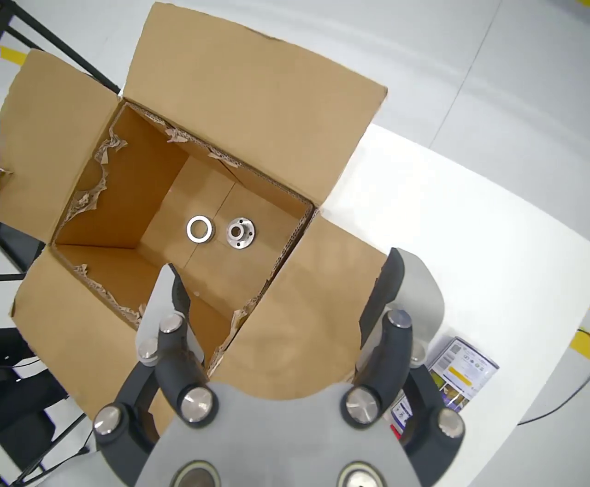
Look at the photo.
> Can you estimate how wide the hub actually is in cm?
5 cm
> Depth estimate for the can, please. (in cm)
29 cm
> How far apart are the can at pixel x=453, y=374 and the hub at pixel x=240, y=234 in real space, point to point in cm?
38 cm
